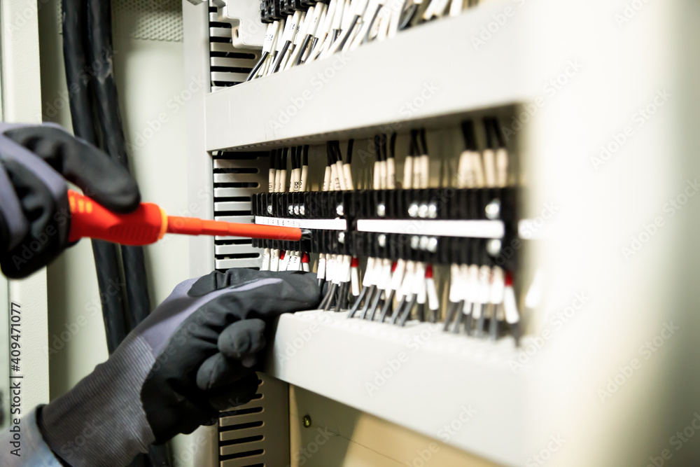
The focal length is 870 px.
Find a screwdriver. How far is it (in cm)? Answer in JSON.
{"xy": [158, 225], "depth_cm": 60.1}
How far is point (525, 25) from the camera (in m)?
0.483
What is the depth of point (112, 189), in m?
0.569
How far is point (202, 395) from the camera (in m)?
0.672
